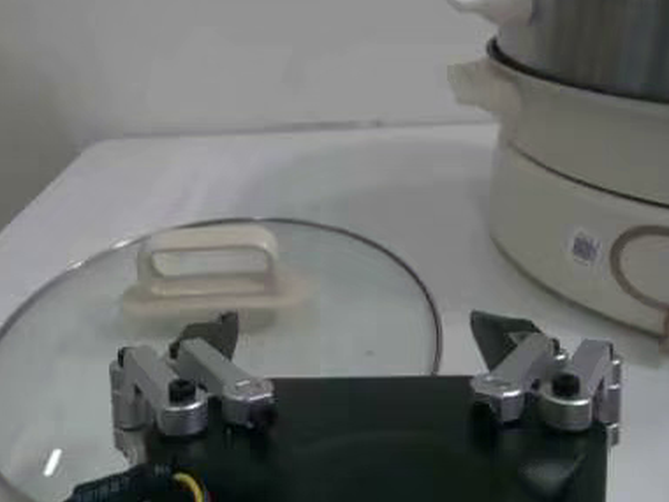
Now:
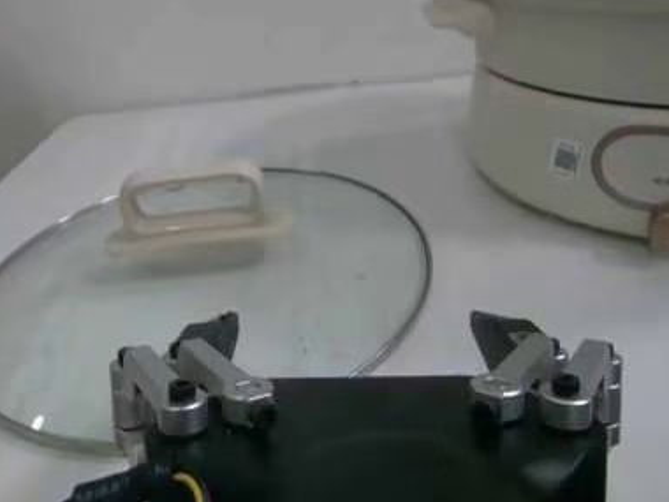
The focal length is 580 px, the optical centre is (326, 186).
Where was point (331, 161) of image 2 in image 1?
[349, 215]
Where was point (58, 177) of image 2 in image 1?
[80, 211]
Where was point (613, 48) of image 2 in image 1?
[638, 148]
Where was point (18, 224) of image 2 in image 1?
[38, 263]
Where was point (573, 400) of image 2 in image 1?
on the gripper
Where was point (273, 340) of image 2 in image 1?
hidden
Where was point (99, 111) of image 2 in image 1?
[124, 138]
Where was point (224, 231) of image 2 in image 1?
[237, 298]
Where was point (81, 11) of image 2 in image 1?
[113, 41]
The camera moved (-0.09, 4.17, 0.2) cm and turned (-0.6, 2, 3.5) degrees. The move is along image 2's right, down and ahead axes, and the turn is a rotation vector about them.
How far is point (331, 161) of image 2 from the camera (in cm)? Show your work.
Same point in image 1: (349, 215)
Lens distortion: small
Corrected for the turn = (349, 215) rotated by (0.6, -2, -3.5) degrees = (330, 208)
Disparity in y = 208 − 161 = 47 px
Pixels from centre = 208 − 186 = 22 px
Depth = (focal length × move down − pixels from centre × move ahead) / disparity = (580 × 4.17 − 22 × 0.2) / 47 = (2418.6 − 4.4) / 47 = 2414.2 / 47 = 51.4 cm
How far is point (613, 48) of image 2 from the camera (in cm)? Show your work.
Same point in image 1: (638, 148)
Lens distortion: small
Corrected for the turn = (638, 148) rotated by (0.6, -2, -3.5) degrees = (610, 125)
Disparity in y = 125 − 48 = 77 px
Pixels from centre = 125 − 186 = -61 px
Depth = (focal length × move down − pixels from centre × move ahead) / disparity = (580 × 4.17 − (-61) × 0.2) / 77 = (2418.6 − (-12.2)) / 77 = 2430.8 / 77 = 31.6 cm
